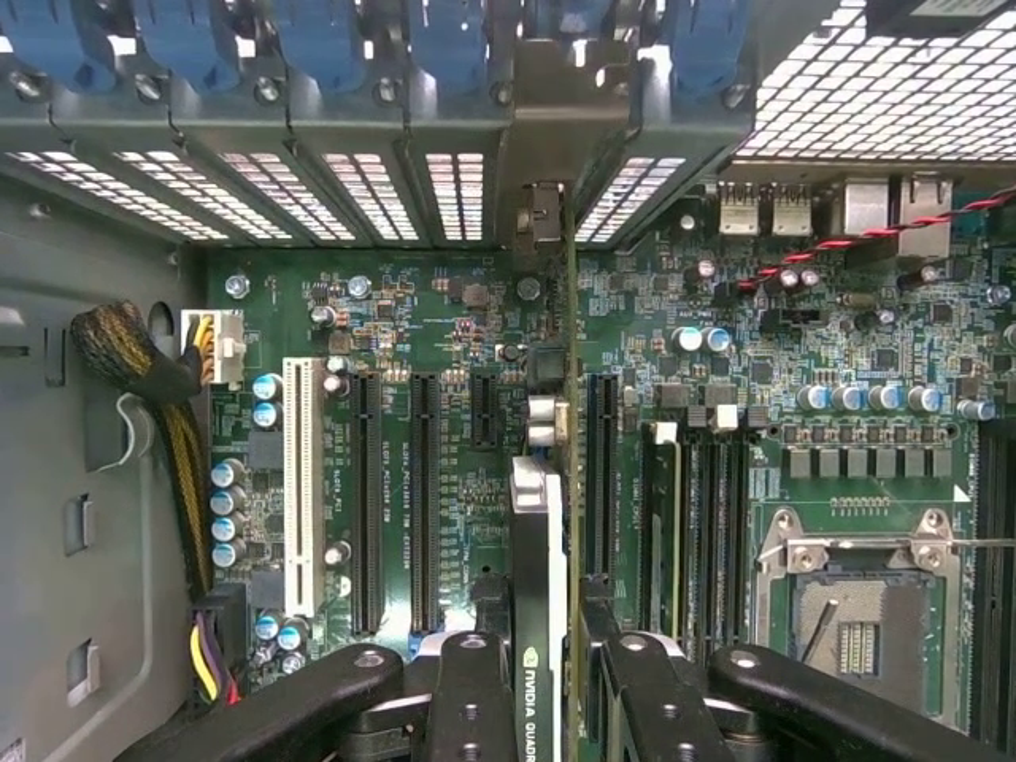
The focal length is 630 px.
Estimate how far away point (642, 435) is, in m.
0.22
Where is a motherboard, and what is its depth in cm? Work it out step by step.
Location: (781, 413)
Opposite edges: (214, 458), (977, 474)
Apparent span = sqrt((977 - 214)^2 + (474 - 458)^2) = 763 px
True span ≈ 27.7 cm
Distance from the camera = focal length * true span / apparent span = 630 * 27.7 / 763 = 22.9 cm
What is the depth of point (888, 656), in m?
0.23
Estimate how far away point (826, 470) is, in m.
0.22
